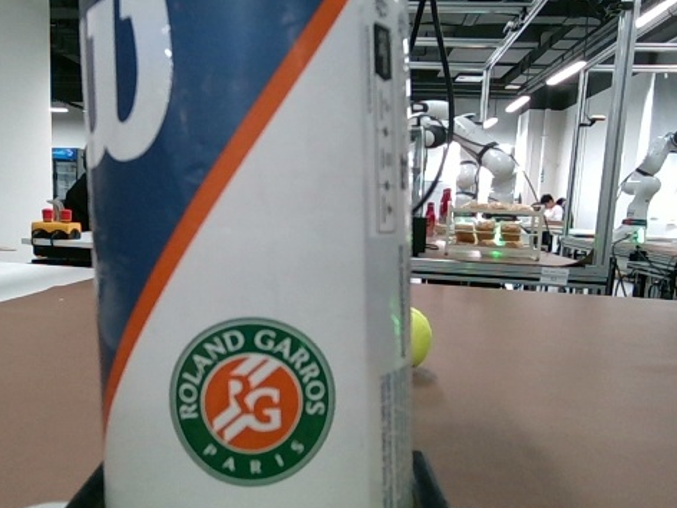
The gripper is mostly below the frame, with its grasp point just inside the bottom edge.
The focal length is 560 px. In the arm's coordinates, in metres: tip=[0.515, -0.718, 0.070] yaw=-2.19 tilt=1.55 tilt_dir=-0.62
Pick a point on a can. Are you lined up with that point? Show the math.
Can: pixel (247, 73)
Spot straight below the gripper: below the image
Offset right in the image ≈ -0.003 m
Offset up in the image ≈ -0.063 m (measured in the arm's xy plane; from this camera angle, the point appears above the landing spot)
Image right, in the arm's axes = (cos(yaw), sin(yaw)) = (cos(-2.19), sin(-2.19)) = (-0.580, -0.814)
Image up, in the arm's axes = (-sin(yaw), cos(yaw)) = (0.814, -0.580)
Move = offset right * image right + offset up * image up = -0.003 * (-0.580, -0.814) + (-0.063) * (0.814, -0.580) = (-0.050, 0.039) m
Goal = tip + move = (0.515, -0.718) + (-0.050, 0.039) = (0.465, -0.679) m
Distance to move = sqrt((-0.050)^2 + 0.039^2) = 0.063 m
Lined up (within 0.02 m)? 0.063 >= 0.02, so no
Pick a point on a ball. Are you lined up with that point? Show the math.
Ball: pixel (425, 330)
Spot straight below the gripper: below the image
Offset right in the image ≈ 0.125 m
Offset up in the image ≈ 0.362 m
Image right, in the arm's axes = (cos(yaw), sin(yaw)) = (cos(-2.19), sin(-2.19)) = (-0.580, -0.814)
Image up, in the arm's axes = (-sin(yaw), cos(yaw)) = (0.814, -0.580)
Move = offset right * image right + offset up * image up = 0.125 * (-0.580, -0.814) + 0.362 * (0.814, -0.580) = (0.222, -0.312) m
Goal = tip + move = (0.515, -0.718) + (0.222, -0.312) = (0.737, -1.030) m
Distance to move = sqrt(0.222^2 + (-0.312)^2) = 0.383 m
Lined up (within 0.02 m)? 0.383 >= 0.02, so no
